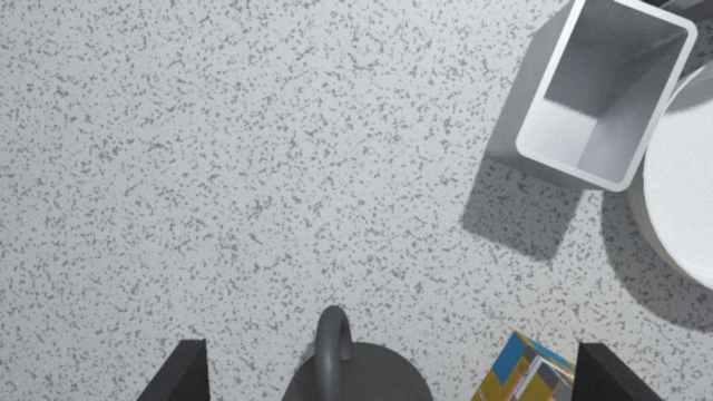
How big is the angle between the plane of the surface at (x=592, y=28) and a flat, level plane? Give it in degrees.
90 deg.
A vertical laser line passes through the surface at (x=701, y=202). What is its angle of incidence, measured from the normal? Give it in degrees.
0 deg.
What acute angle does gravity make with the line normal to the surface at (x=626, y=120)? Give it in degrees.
90 deg.
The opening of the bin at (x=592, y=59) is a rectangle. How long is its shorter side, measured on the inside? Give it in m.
0.043 m.
